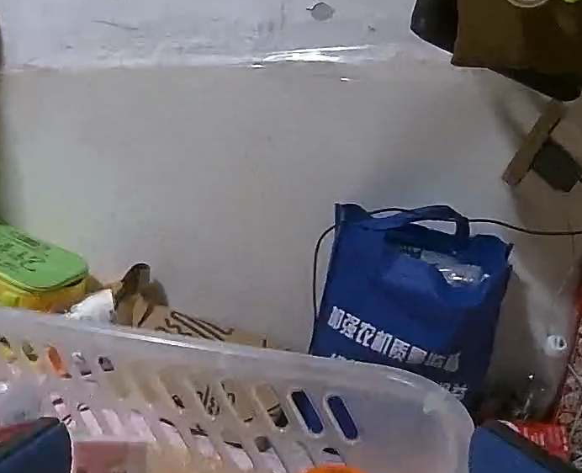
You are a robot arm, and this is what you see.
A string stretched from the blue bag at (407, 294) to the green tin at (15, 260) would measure 695 millimetres.
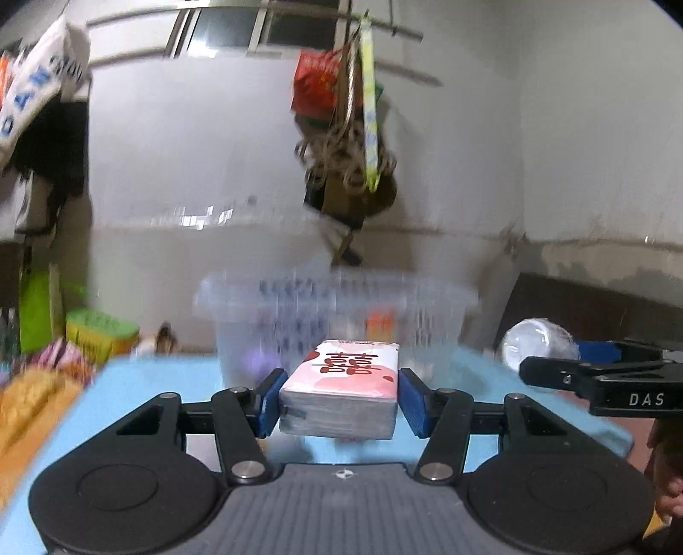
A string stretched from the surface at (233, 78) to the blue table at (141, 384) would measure 1093 millimetres.
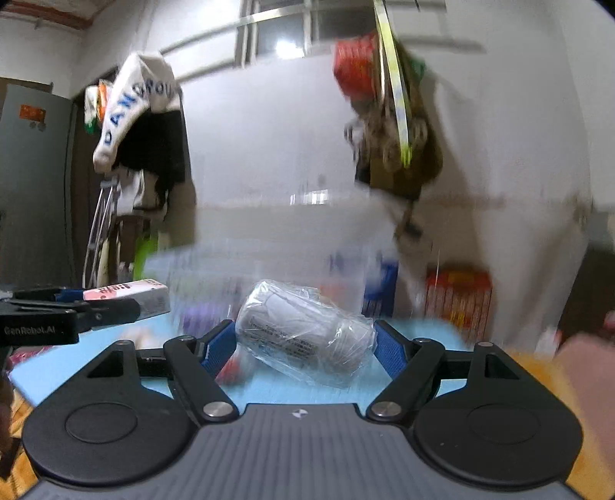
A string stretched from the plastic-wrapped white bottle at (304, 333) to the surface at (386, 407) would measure 70 millimetres.
